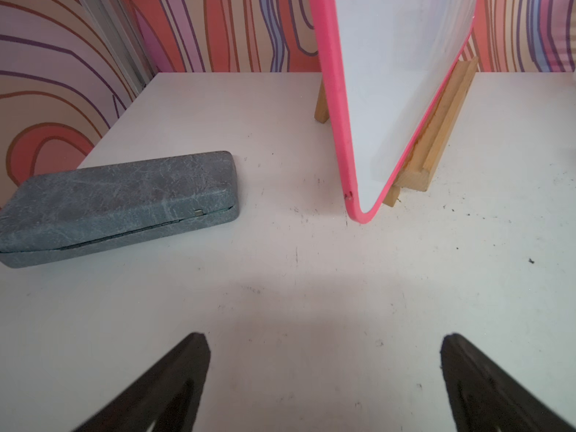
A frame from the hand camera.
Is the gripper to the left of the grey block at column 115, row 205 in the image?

No

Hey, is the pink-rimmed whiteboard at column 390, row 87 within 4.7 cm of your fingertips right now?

No

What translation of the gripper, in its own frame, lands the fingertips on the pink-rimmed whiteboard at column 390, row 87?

Shift 3.3 cm right, 8.3 cm up and 7.2 cm forward.

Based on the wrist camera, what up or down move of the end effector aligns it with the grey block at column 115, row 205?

A correction of 1.0 cm up.

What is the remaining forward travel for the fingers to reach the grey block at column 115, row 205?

About 9.8 cm along the axis.

